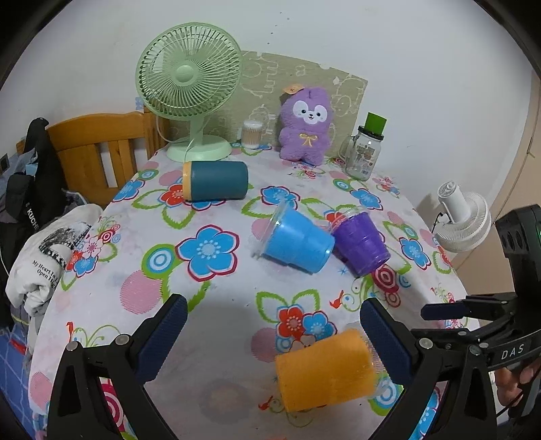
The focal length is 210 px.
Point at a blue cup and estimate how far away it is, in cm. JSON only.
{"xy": [294, 242], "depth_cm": 23.2}
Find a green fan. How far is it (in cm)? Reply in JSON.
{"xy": [189, 84], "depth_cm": 28.6}
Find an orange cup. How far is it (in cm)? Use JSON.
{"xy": [324, 369], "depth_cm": 13.1}
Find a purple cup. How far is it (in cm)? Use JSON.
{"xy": [362, 243], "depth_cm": 25.1}
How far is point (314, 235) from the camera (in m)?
0.239
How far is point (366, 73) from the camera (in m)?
0.426
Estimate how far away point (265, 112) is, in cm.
52.4
